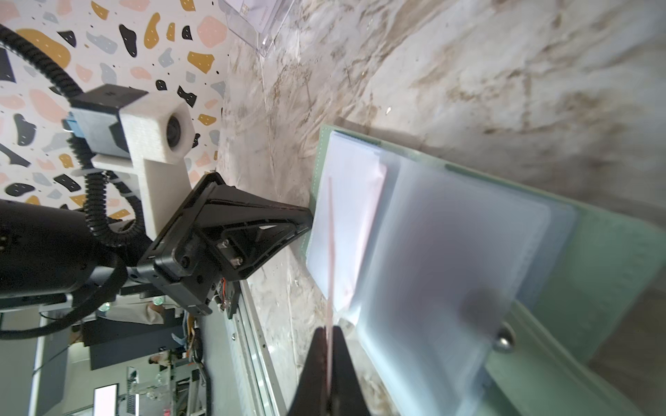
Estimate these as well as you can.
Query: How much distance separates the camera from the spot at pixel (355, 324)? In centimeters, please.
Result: 13.7
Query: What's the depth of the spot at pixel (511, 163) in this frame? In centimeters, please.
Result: 8.4
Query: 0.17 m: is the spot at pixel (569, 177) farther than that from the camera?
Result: No.
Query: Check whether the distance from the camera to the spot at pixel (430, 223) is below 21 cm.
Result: Yes.
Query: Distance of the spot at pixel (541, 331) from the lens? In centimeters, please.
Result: 6.3
